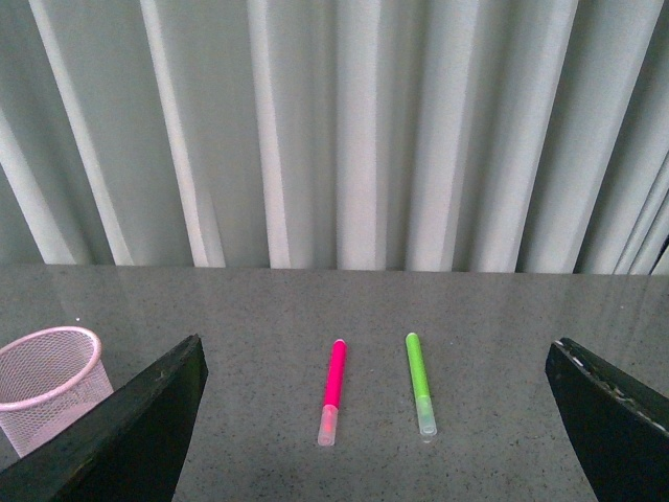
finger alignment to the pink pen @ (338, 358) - 1 centimeter to the left, 26 centimeters down
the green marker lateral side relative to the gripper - Right
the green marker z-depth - 44 centimeters
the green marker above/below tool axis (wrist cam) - 26 centimeters down
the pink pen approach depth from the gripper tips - 27 centimeters
